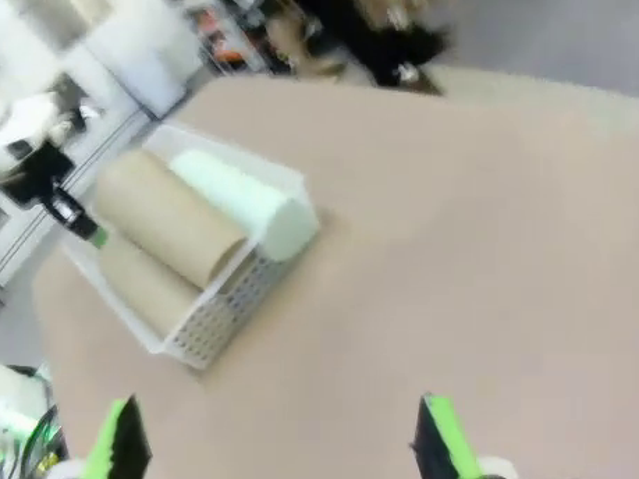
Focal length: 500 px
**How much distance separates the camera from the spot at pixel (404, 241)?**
~44.0 cm.

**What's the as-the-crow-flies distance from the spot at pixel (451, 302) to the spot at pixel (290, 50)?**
~222.4 cm.

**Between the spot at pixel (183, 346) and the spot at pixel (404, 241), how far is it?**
~21.7 cm.

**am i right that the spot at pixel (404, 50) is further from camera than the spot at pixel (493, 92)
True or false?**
True.

